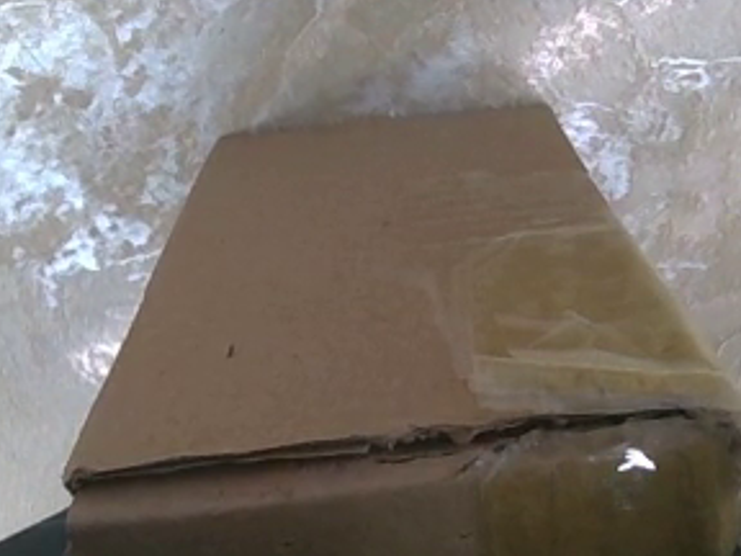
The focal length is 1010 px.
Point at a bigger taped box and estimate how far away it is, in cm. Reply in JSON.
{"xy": [407, 469], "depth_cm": 8.9}
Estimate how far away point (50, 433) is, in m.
0.198
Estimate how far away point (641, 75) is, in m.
0.182
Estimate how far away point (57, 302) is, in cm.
18.6
